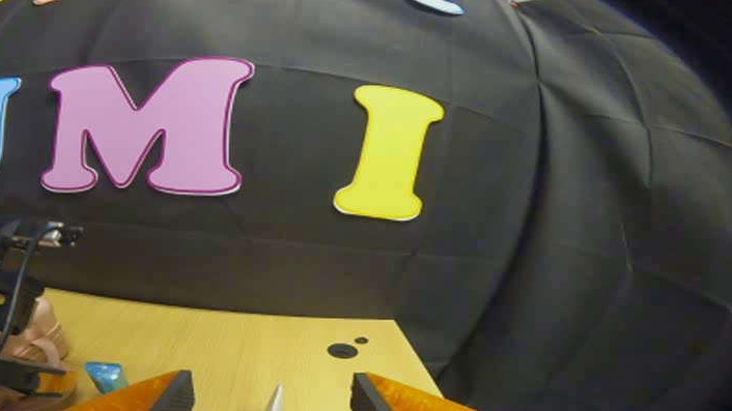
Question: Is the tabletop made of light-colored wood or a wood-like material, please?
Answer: Yes, it is.

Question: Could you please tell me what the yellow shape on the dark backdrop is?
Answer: A letter I

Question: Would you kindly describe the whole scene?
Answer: A light wooden table stands in front of a creased black cloth backdrop decorated with large colorful letters. Orange and dark gripper fingers reach in from the bottom edge, and some dark equipment and a small blue object are toward the left.

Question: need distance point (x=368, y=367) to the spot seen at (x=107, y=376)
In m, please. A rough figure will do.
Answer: about 0.41 m

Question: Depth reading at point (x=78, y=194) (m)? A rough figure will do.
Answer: about 0.37 m

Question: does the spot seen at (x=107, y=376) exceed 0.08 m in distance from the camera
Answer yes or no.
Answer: yes

